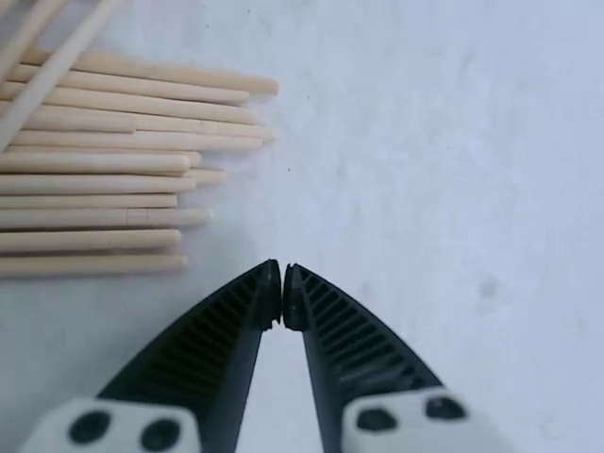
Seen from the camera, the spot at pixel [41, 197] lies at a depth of 12.5 centimetres.
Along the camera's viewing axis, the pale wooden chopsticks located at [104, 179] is 13.0 centimetres out.
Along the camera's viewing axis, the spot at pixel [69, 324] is 13.1 centimetres out.
